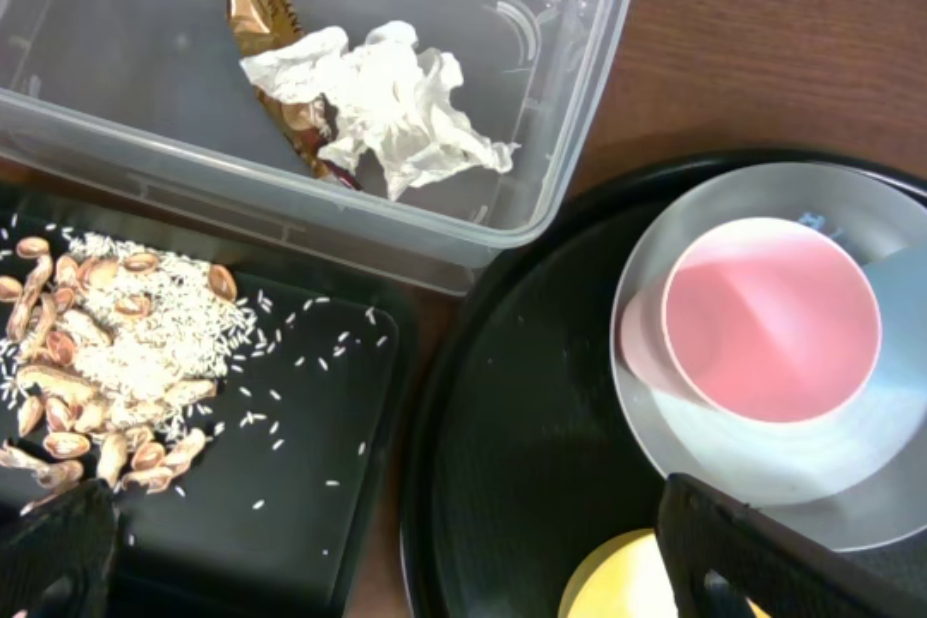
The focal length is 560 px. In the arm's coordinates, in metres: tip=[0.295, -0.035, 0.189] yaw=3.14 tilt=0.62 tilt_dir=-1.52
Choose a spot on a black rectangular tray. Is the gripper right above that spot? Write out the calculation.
Black rectangular tray: at (225, 558)
Spot straight below the gripper: (405, 440)
Error right in the picture ~ -0.091 m
Error up in the picture ~ -0.060 m
Picture right, in the arm's axes = (cos(yaw), sin(yaw)) = (cos(3.14), sin(3.14)) = (-1.000, 0.002)
Picture up, in the arm's axes = (-sin(yaw), cos(yaw)) = (-0.002, -1.000)
Move = error right * picture right + error up * picture up = -0.091 * (-1.000, 0.002) + (-0.060) * (-0.002, -1.000) = (0.091, 0.060) m
Goal = tip + move = (0.295, -0.035) + (0.091, 0.060) = (0.386, 0.025) m
Distance to move = sqrt(0.091**2 + 0.060**2) = 0.109 m
Lined up (within 0.02 m)? 0.109 >= 0.02, so no
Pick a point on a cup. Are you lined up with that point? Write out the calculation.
Cup: at (752, 328)
Spot straight below the gripper: (405, 440)
Error right in the picture ~ 0.161 m
Error up in the picture ~ 0.053 m
Picture right, in the arm's axes = (cos(yaw), sin(yaw)) = (cos(3.14), sin(3.14)) = (-1.000, 0.002)
Picture up, in the arm's axes = (-sin(yaw), cos(yaw)) = (-0.002, -1.000)
Move = error right * picture right + error up * picture up = 0.161 * (-1.000, 0.002) + 0.053 * (-0.002, -1.000) = (-0.161, -0.053) m
Goal = tip + move = (0.295, -0.035) + (-0.161, -0.053) = (0.134, -0.088) m
Distance to move = sqrt((-0.161)**2 + (-0.053)**2) = 0.169 m
Lined up (within 0.02 m)? 0.169 >= 0.02, so no
